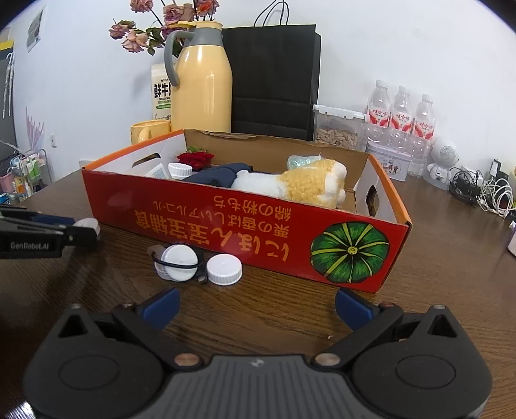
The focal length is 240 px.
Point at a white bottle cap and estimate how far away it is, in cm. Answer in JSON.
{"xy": [224, 268], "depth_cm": 19.1}
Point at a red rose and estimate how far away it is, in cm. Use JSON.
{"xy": [199, 159], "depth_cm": 37.0}
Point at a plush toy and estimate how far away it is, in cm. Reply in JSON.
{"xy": [318, 184], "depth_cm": 20.4}
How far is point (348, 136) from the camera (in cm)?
46.6
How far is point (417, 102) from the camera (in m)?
0.45
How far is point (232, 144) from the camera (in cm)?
38.8
